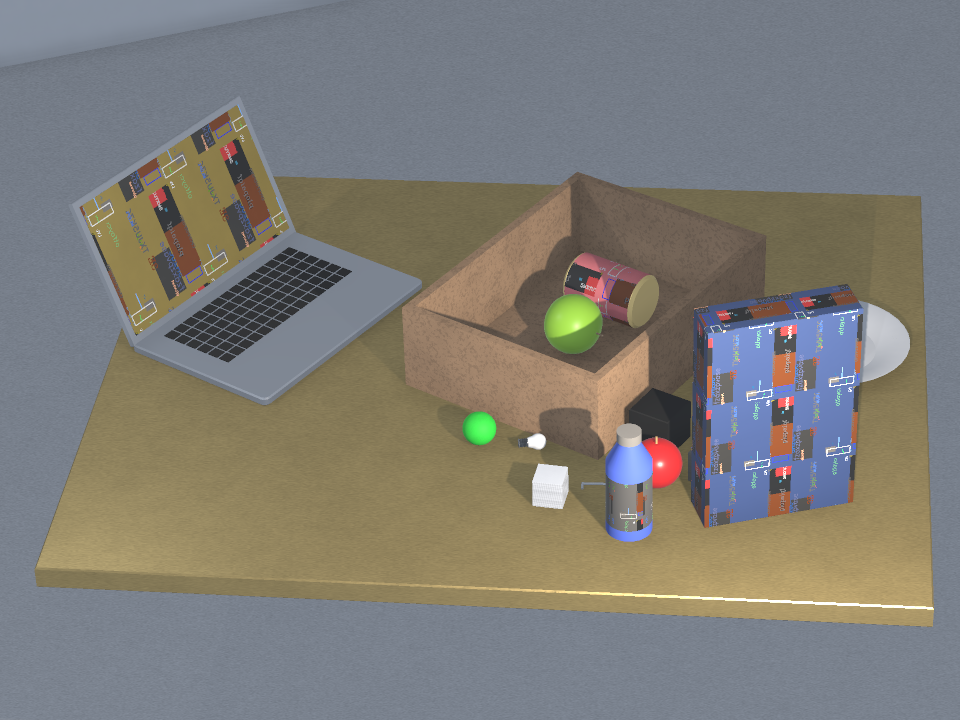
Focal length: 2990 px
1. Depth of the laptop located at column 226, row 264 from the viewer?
approx. 13.4 feet
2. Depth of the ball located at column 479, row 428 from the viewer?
approx. 12.3 feet
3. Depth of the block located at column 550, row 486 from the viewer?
approx. 12.0 feet
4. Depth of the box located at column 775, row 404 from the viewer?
approx. 11.6 feet
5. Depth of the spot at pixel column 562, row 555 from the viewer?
approx. 11.8 feet
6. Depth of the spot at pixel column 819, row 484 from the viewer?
approx. 11.9 feet
